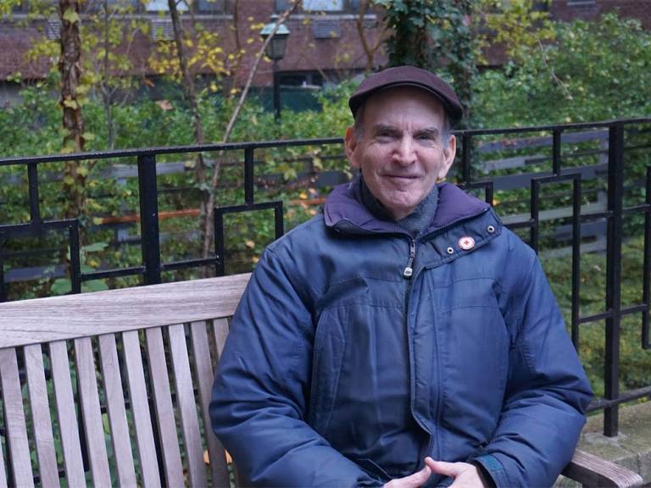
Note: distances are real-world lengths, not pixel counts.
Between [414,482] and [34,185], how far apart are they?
1275 millimetres

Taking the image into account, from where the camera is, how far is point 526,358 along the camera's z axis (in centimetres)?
246

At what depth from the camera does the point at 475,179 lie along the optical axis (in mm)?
7840

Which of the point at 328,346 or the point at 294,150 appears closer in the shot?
the point at 328,346

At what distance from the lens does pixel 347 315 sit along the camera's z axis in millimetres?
2383

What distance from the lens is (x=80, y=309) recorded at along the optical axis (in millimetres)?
2393

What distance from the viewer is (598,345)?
6355 millimetres

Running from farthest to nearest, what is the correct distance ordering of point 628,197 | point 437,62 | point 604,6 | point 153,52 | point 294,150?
point 604,6
point 153,52
point 628,197
point 294,150
point 437,62

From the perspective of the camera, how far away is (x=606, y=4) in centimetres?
2288

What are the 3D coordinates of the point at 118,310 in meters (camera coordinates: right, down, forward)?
(-0.51, 0.16, 2.44)

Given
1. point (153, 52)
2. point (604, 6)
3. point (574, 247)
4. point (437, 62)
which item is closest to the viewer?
point (574, 247)

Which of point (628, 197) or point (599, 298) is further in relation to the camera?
point (628, 197)

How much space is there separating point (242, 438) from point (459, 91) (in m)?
5.31

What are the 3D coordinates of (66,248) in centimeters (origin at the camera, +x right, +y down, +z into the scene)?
(-153, 3, 593)

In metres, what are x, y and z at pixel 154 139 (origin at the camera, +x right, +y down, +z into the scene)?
(-1.47, -0.90, 8.59)

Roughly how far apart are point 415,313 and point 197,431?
0.65m

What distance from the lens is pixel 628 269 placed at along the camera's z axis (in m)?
8.19

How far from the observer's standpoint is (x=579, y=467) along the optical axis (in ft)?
7.91

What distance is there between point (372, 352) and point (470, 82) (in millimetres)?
5169

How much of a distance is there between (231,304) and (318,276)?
32cm

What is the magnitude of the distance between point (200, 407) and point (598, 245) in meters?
7.52

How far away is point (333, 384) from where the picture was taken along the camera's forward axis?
2.36 meters

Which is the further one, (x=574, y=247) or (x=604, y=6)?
(x=604, y=6)
